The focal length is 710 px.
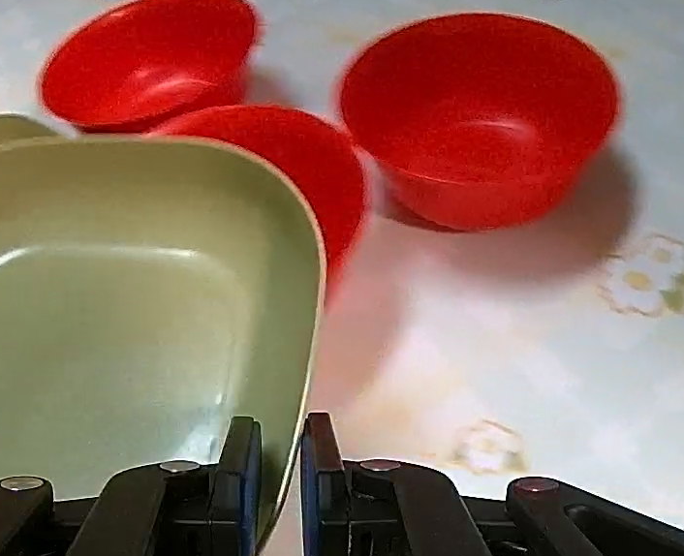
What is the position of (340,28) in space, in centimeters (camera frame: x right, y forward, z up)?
(0.1, 42.0, 14.9)

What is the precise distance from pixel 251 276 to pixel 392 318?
10.3 cm

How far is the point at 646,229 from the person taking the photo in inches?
11.47

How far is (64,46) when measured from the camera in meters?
0.360

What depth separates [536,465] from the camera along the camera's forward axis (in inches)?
9.19

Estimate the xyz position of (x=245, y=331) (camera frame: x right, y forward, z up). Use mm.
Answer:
(-25, 185, -14)

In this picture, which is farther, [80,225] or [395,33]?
[395,33]

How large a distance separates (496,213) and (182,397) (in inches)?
5.98

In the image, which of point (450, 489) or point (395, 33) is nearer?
point (450, 489)

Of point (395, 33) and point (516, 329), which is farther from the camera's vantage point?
point (395, 33)

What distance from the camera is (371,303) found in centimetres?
28.7

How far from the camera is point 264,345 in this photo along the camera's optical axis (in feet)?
0.590

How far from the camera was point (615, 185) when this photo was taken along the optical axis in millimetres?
309

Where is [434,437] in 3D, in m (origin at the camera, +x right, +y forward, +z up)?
(0.032, 0.246, -0.055)

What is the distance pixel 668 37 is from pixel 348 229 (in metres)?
0.247

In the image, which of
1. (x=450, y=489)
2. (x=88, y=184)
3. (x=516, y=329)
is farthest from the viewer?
(x=516, y=329)

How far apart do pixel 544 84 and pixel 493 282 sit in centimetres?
9.8

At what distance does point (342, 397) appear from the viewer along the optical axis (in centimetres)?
26.2

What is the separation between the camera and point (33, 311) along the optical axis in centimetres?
19.2

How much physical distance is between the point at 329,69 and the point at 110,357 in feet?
0.839

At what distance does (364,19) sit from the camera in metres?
0.424

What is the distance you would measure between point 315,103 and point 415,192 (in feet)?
0.404

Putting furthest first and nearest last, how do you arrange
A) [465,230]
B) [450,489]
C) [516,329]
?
1. [465,230]
2. [516,329]
3. [450,489]
